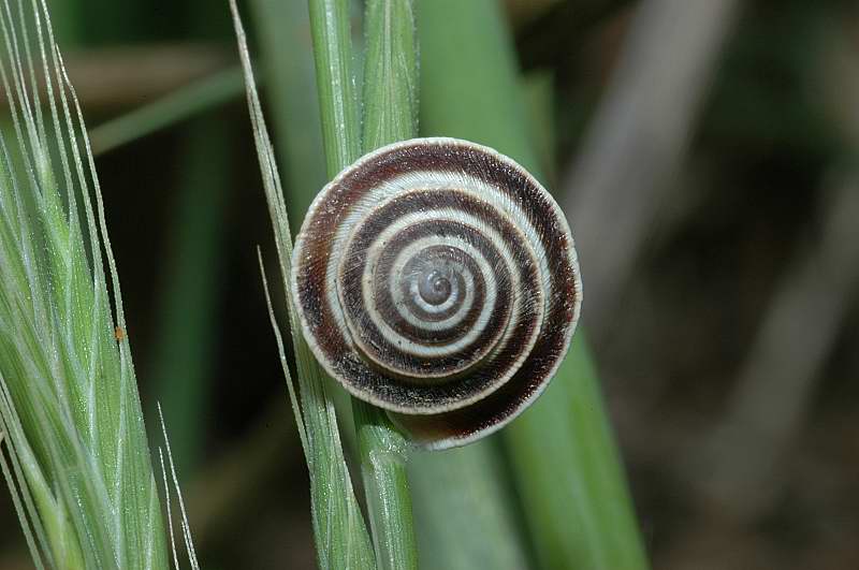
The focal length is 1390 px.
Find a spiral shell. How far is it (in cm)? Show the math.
Location: (438, 287)
Edges: (378, 149), (498, 426)
Apparent span = √((498 − 378)² + (426 − 149)²) = 302 px
Actual span ≈ 1.2 cm
Distance from the camera = focal length × actual span / apparent span = 1390 × 1.2 / 302 = 5.5 cm
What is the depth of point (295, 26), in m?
0.07
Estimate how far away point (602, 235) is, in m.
0.08
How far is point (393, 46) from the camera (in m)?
0.06
